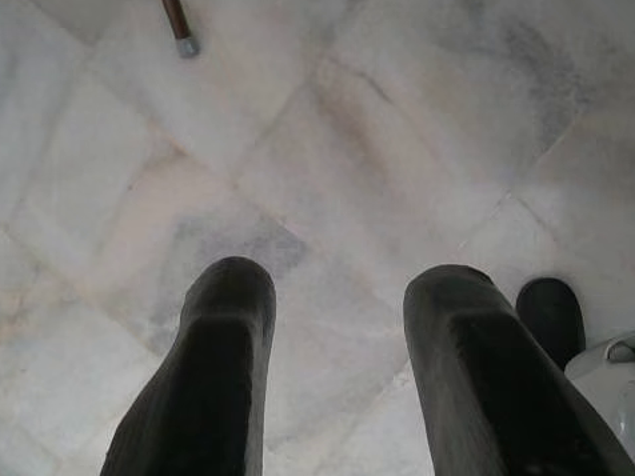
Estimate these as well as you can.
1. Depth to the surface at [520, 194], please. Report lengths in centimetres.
61.4 centimetres
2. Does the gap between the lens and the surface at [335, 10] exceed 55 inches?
no
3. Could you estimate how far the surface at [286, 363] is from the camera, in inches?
26.2 inches
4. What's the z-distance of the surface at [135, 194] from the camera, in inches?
27.7 inches
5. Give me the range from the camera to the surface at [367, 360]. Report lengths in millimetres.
646 millimetres
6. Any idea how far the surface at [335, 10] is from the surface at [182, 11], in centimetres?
18.0 centimetres
